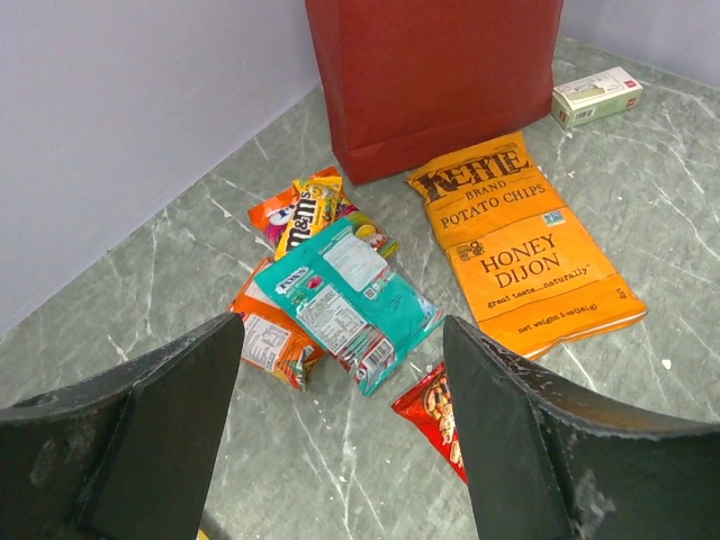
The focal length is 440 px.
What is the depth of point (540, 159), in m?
0.605
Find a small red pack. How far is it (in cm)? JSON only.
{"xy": [425, 405], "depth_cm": 43.6}
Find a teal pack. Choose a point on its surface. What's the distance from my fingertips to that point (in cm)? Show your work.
Where the fingertips would meet: at (362, 328), depth ≈ 14.9 cm
Teal pack: at (341, 291), depth ≈ 47.9 cm
Forward = object depth − fingertip depth = 47.9 − 14.9 = 33.0 cm
Right of the fingertips ≈ -2.0 cm
Down from the fingertips ≈ 0.2 cm
Straight-line distance = √(forward² + right² + down²) = √(33.0² + (-2.0)² + 0.2²) = 33.1 cm
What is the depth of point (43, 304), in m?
0.593
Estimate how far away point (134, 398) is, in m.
0.080
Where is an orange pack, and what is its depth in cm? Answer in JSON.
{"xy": [541, 286], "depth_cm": 50.1}
